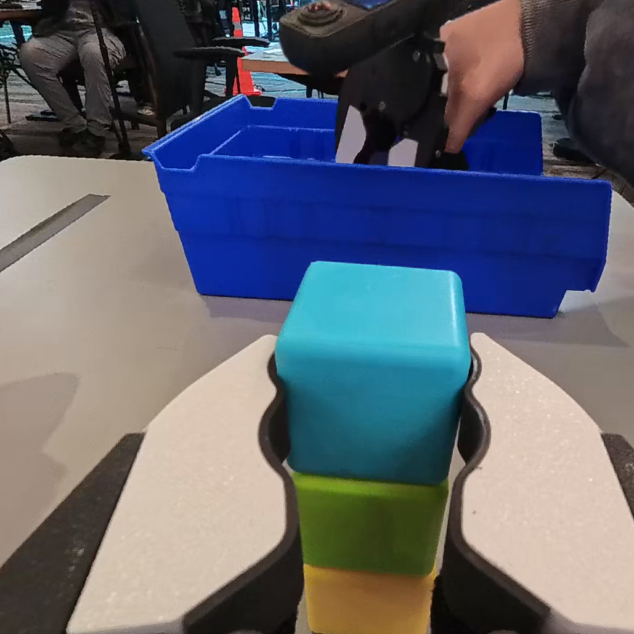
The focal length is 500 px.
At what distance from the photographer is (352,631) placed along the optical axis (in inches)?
6.14

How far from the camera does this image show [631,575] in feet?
0.189

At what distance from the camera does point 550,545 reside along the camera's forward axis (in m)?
0.063

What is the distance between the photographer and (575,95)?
14.37 inches

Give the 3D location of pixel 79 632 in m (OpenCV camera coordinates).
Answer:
(-0.028, 0.039, 0.060)

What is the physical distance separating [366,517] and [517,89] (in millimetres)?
367

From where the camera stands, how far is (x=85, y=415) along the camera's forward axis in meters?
0.276

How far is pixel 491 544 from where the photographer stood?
0.065 metres

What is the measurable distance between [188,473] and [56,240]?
17.78 inches

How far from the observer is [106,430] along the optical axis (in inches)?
10.44

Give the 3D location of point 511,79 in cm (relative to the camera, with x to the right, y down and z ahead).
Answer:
(14.3, -16.6, 36.3)

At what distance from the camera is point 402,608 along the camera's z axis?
0.473 feet

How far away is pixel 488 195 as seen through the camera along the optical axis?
298 mm

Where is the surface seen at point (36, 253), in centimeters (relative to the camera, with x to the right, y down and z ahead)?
(-22.6, -4.6, 45.6)
